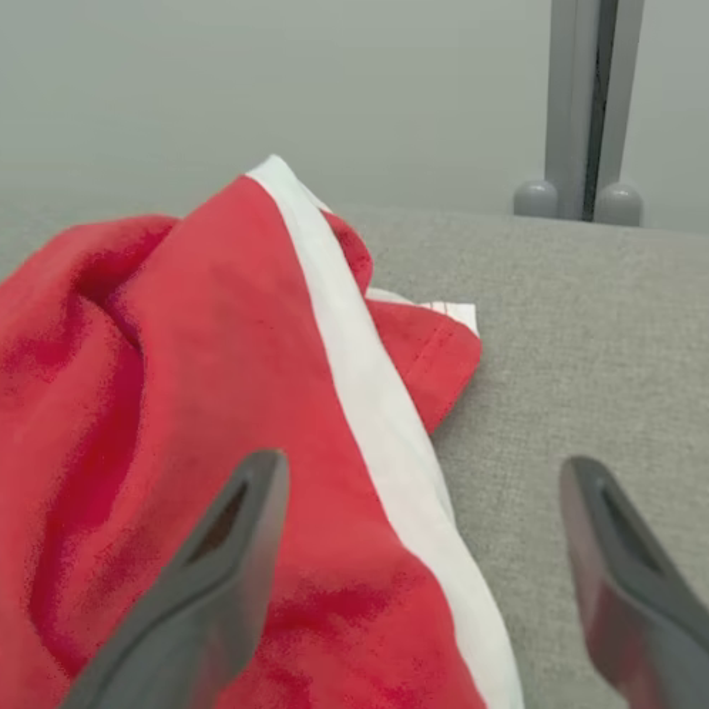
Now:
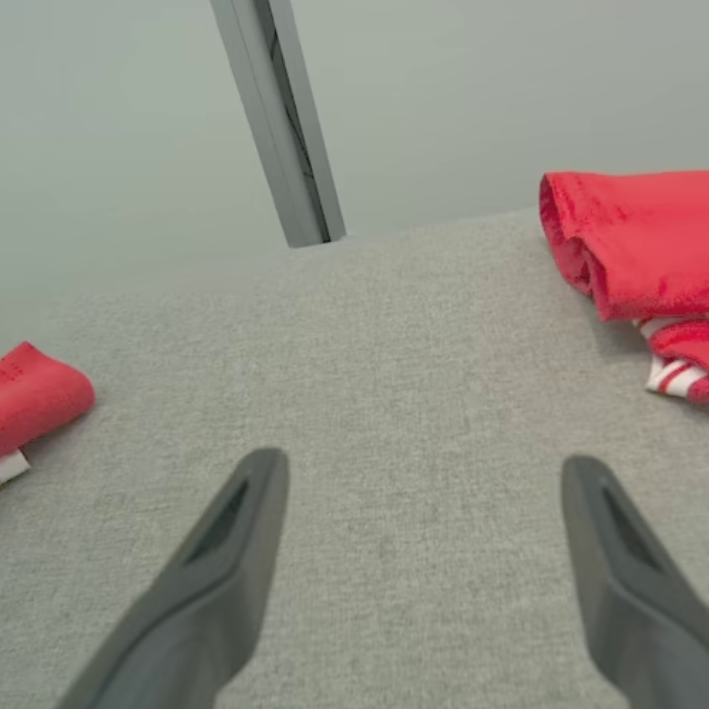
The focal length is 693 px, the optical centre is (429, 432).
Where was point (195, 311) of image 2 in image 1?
[492, 317]
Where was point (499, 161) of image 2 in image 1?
out of view
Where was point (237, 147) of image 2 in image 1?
[525, 45]
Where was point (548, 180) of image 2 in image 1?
out of view
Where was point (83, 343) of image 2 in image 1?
hidden
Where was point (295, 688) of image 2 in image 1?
out of view
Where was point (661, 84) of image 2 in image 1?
out of view
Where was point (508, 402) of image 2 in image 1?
out of view
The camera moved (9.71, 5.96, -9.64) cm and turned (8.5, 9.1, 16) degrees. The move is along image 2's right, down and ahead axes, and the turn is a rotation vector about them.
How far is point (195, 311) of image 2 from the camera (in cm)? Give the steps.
In image 1: (492, 317)
Lens distortion: small
Without the rotation = (492, 317) rotated by (-8.5, -9.1, -16) degrees = (363, 422)
Disparity in x = 363 - 195 = 168 px
Pixels from centre = 363 - 429 = -66 px
Depth = (focal length · move right - pixels from centre · move ahead) / disparity = (693 · 9.71 - (-66) · (-9.64)) / 168 = (6729.03 - 636.24) / 168 = 6092.79 / 168 = 36.3 cm
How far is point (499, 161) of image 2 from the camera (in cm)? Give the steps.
In image 1: out of view, so can't triangulate
Estimated depth ≈ 66.4 cm
